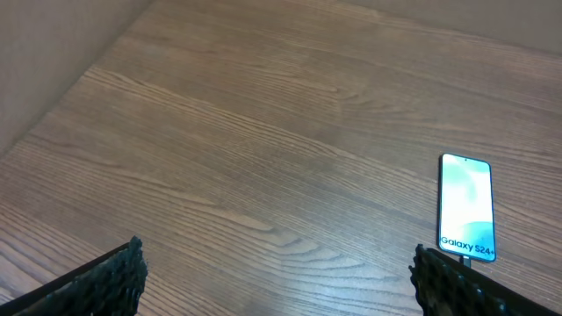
**Question:** distance gripper fingertips→the phone in millimeters? Just the number.
**Answer:** 414

